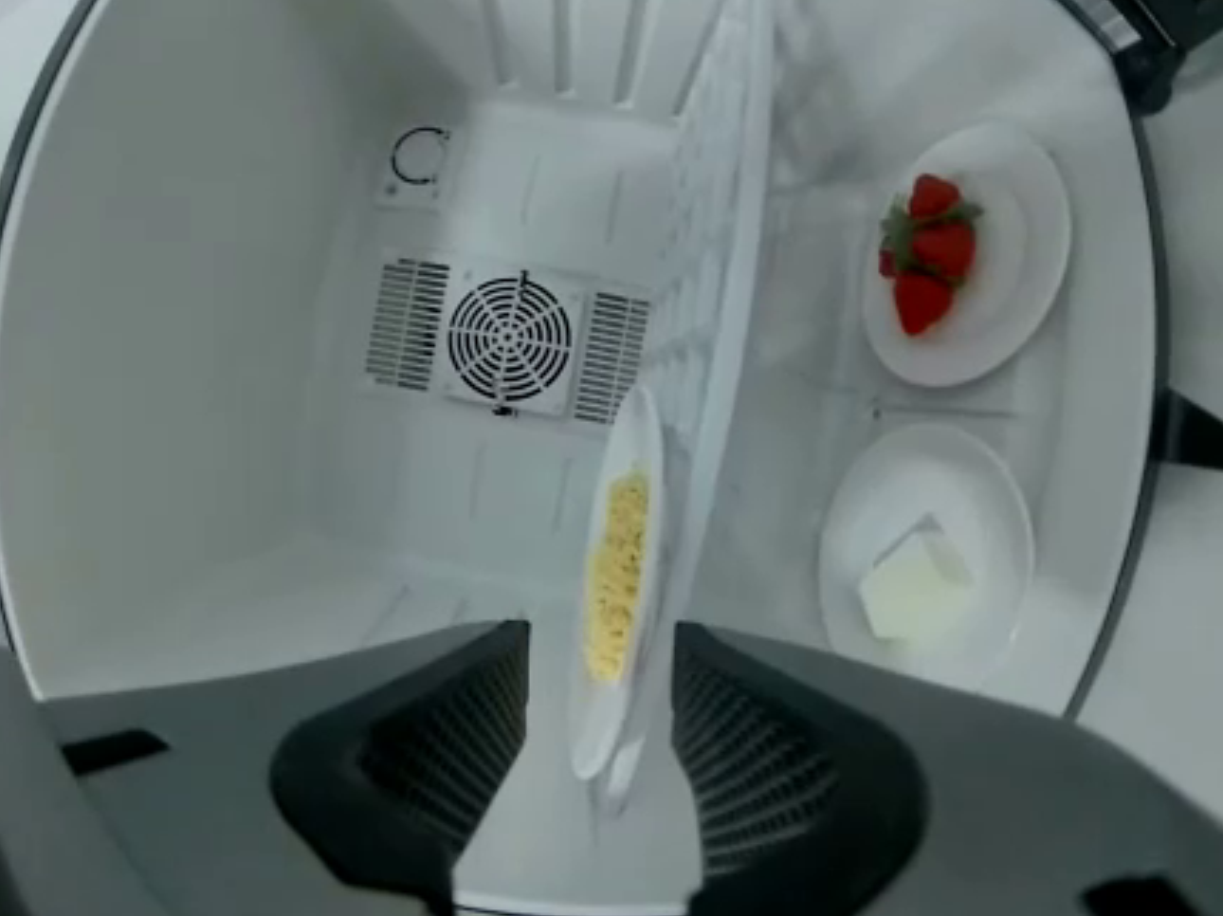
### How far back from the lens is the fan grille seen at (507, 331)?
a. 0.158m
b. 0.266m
b. 0.266m

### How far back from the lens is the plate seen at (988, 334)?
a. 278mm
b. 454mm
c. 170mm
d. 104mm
c. 170mm

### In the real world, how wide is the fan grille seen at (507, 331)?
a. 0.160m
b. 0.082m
b. 0.082m

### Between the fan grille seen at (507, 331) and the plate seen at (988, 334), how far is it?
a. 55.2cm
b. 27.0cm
b. 27.0cm

